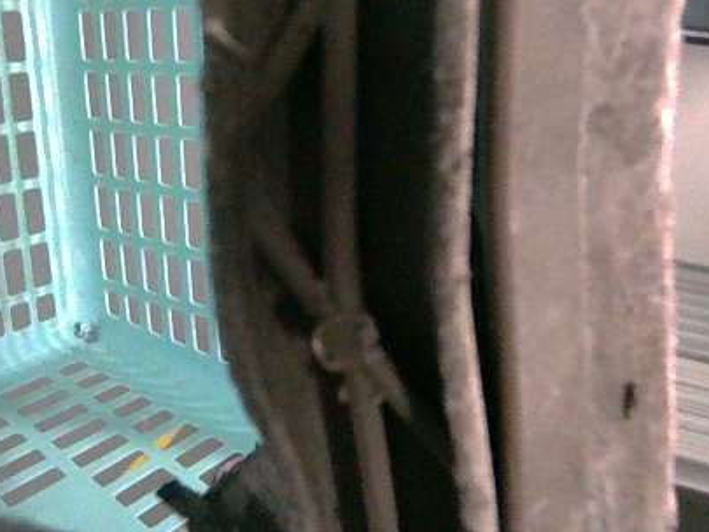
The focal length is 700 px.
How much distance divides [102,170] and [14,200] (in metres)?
0.042

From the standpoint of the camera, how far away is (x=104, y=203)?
1.082 ft

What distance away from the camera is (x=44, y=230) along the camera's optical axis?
0.334 m

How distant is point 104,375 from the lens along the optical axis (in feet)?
1.104

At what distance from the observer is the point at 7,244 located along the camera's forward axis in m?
0.321

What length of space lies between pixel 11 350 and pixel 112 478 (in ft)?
0.338

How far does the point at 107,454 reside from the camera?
0.286 metres

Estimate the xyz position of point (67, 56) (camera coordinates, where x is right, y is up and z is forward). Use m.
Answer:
(-0.133, 0.097, 0.311)

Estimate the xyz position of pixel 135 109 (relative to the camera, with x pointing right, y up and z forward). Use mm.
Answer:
(-96, 69, 300)

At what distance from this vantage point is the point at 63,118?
1.064 feet

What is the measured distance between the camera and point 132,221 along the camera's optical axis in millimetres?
323

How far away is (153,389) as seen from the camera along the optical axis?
32.7 centimetres

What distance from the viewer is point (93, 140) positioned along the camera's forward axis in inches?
12.62

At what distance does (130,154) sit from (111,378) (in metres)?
0.109

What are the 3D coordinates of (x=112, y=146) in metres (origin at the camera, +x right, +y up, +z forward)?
(-0.112, 0.055, 0.316)
